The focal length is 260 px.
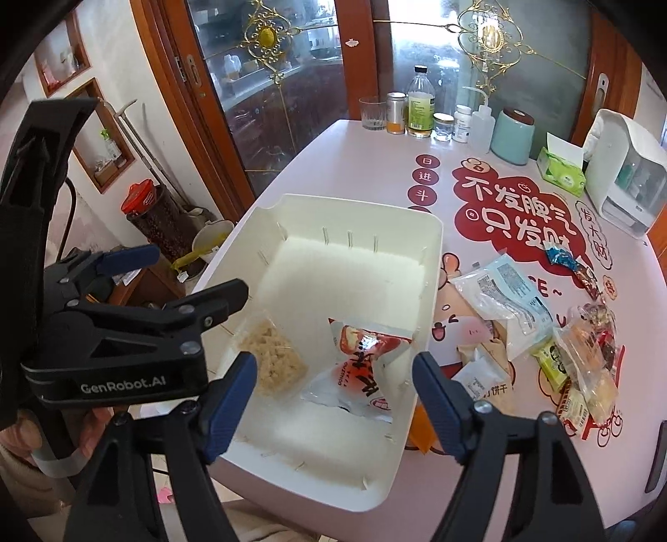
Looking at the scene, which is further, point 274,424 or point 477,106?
point 477,106

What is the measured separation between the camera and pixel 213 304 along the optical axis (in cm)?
11.0

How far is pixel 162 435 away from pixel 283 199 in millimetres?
327

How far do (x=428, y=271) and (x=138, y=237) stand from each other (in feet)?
5.09

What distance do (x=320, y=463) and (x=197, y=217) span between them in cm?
139.6

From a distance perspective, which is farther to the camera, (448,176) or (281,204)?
(448,176)

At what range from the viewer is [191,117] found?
772 mm

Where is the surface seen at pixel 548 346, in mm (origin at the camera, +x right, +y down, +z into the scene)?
(278, 77, 238)

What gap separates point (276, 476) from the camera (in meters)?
0.17

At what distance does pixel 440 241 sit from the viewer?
0.845 feet

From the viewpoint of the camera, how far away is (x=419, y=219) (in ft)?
0.94

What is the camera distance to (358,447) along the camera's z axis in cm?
23.2

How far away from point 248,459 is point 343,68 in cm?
83.3

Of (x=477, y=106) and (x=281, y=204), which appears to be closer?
(x=281, y=204)

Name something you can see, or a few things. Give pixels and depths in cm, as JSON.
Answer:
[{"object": "pale blue-and-white flat pouch", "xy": [507, 296], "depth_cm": 27.6}]

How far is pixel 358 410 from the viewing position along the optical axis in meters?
0.22

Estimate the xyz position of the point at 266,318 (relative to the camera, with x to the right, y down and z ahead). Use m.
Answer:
(-0.090, 0.041, 0.329)

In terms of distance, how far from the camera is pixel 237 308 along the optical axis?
0.13 meters
